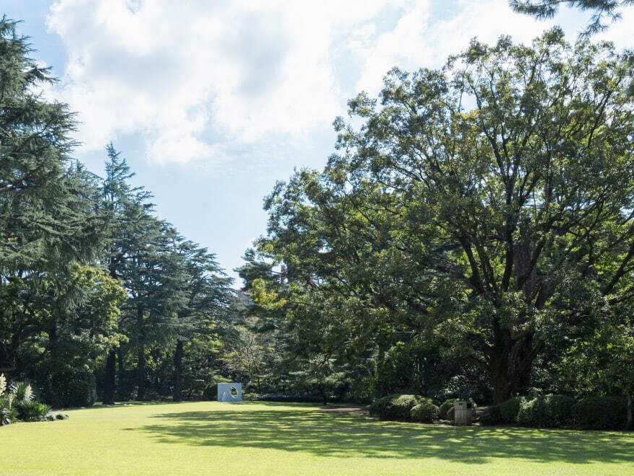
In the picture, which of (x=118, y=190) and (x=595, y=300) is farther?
(x=118, y=190)

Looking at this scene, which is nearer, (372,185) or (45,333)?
(372,185)

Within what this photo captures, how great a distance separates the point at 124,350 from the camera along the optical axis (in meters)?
42.1

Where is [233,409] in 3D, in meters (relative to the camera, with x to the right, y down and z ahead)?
(-3.87, 7.87, 29.74)

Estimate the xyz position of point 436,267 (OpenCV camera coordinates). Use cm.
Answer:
(378, 97, 2180)

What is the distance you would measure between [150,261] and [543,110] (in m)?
31.5

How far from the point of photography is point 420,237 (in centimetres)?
2239

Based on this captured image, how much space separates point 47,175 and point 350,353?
554 inches

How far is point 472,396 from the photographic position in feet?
88.8

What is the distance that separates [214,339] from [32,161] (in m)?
27.6

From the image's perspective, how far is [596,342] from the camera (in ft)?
62.4

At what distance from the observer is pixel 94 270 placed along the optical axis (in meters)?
34.1

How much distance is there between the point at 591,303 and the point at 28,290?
77.1ft

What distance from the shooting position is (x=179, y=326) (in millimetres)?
42256

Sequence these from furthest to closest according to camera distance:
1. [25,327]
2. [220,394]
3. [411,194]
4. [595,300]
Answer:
[220,394] > [25,327] > [411,194] > [595,300]

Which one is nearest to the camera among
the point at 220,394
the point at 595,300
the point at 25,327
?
the point at 595,300

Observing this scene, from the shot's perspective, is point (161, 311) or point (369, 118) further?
point (161, 311)

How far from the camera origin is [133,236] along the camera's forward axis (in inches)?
1744

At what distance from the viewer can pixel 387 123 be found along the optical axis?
71.3ft

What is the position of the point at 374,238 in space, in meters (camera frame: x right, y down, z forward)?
(1.89, 0.02, 22.41)

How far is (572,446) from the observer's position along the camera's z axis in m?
12.8

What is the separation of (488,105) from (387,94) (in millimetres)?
3279

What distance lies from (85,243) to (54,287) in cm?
514
